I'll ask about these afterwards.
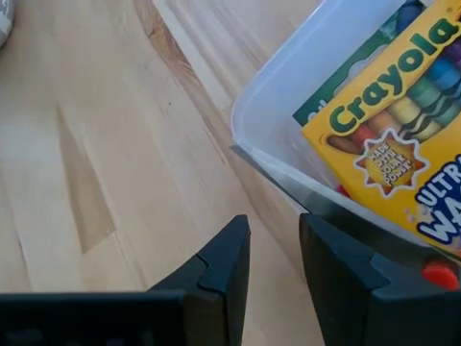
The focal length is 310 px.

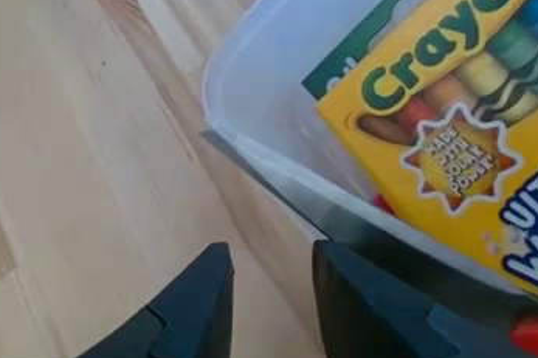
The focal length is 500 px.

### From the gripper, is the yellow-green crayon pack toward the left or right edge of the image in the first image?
Right

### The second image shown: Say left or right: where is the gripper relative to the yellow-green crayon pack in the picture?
Left

